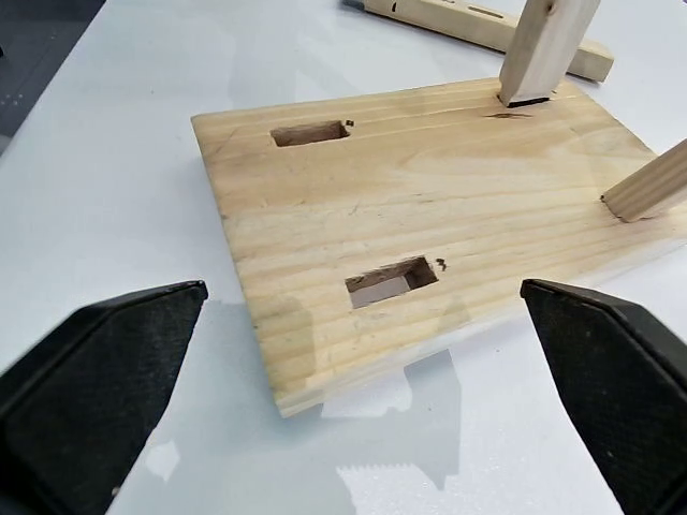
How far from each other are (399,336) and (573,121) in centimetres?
18.7

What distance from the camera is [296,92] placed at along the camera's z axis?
228mm

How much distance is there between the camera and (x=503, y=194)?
16.2cm

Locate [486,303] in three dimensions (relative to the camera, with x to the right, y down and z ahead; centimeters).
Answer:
(5.3, 1.2, 13.1)

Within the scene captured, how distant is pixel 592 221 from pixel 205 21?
1.035 ft

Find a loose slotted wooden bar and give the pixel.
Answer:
[472,14]

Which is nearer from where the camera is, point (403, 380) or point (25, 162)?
point (403, 380)

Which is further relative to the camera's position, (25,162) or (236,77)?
(236,77)

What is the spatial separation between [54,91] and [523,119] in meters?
0.293

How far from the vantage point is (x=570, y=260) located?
0.147 meters

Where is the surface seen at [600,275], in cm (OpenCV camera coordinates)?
(11.4, 0.1, 15.3)

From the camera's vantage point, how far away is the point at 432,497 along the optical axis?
0.372ft

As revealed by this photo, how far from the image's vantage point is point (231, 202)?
13.9 centimetres

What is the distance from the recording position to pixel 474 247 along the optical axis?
144 millimetres

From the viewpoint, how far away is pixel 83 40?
237 mm

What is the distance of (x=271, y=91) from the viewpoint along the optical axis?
0.226 metres

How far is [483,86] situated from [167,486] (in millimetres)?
260

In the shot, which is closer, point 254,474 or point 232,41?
point 254,474
